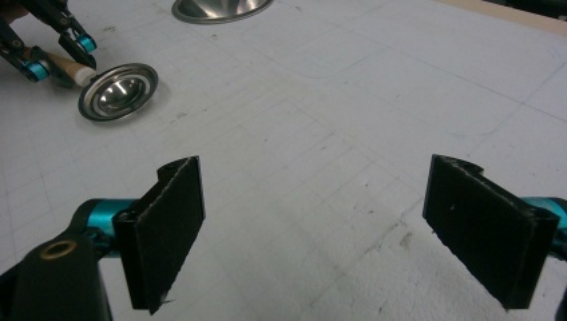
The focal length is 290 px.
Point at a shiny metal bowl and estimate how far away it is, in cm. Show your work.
Location: (119, 91)
Edge pixels: (82, 113), (154, 72)
Apparent size = sqrt((154 - 82)^2 + (113 - 72)^2) = 83 px
Real size ≈ 7.1 cm
Distance from the camera = focal length * real size / apparent size = 290 * 7.1 / 83 = 24.8 cm
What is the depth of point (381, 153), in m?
0.20
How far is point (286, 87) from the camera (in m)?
0.27
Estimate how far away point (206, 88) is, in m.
0.28
